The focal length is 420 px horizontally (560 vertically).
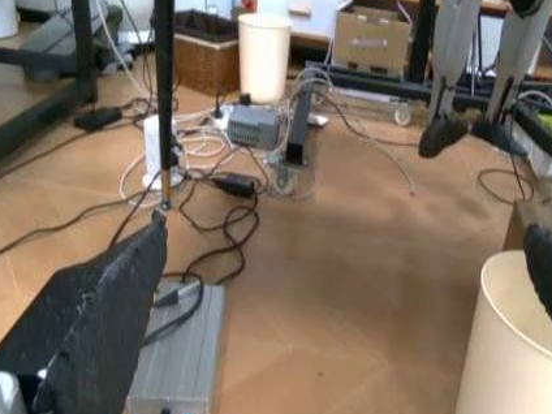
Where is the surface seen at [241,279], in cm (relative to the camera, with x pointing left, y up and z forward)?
(8.1, -13.2, 102.6)

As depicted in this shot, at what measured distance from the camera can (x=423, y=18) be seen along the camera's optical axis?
182.3cm

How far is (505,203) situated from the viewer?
1426 mm

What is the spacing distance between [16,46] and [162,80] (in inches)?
71.29

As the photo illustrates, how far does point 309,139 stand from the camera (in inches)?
67.54

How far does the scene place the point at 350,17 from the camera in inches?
80.40

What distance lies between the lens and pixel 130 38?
2.38 metres

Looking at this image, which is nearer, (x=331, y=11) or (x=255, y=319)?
(x=255, y=319)

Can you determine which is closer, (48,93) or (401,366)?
(401,366)

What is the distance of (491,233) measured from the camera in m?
1.27

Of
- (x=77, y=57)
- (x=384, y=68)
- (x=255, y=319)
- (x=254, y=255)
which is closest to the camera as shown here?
(x=255, y=319)

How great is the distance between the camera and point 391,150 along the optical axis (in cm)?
170.7

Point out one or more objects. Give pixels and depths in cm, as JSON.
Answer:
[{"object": "cream round bin", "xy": [526, 383], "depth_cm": 53.6}, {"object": "silver power brick", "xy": [181, 357], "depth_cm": 77.3}]

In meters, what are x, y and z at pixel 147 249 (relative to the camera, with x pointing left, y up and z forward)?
(0.034, -0.009, 0.116)

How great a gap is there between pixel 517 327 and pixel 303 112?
36.52 inches

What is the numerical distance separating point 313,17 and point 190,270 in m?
1.55

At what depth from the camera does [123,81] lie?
2073 mm

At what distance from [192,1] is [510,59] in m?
1.95
